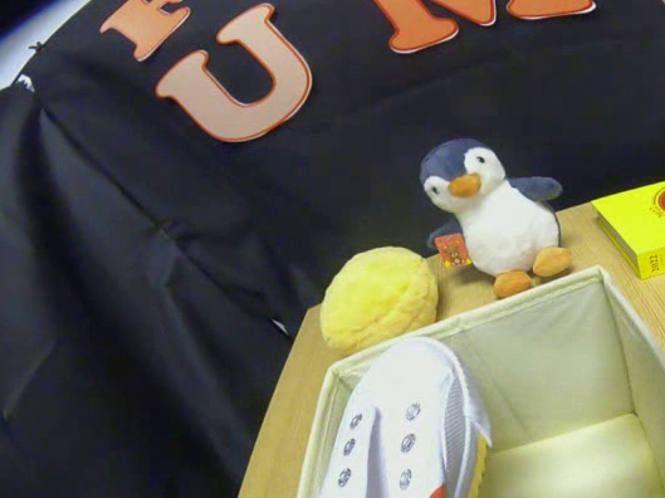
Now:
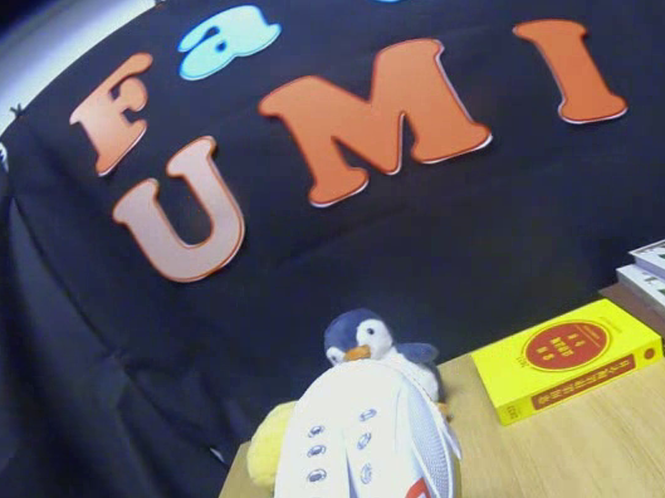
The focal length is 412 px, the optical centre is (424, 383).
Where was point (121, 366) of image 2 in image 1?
[171, 239]
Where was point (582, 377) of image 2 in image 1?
out of view
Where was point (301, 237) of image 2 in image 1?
[380, 83]
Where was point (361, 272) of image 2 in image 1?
[454, 117]
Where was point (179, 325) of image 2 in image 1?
[233, 189]
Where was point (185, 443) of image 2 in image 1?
[244, 315]
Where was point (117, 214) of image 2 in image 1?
[161, 89]
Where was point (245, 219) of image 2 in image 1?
[313, 70]
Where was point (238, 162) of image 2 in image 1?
[301, 22]
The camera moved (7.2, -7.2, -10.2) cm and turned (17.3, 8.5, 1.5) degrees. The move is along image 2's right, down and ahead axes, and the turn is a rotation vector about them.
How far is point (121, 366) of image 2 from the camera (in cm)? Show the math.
Same point in image 1: (171, 239)
Lens distortion: too large to triangulate
Estimated depth ≈ 85.8 cm
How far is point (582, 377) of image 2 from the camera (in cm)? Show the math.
Same point in image 1: out of view, so can't triangulate
Estimated depth ≈ 54.8 cm
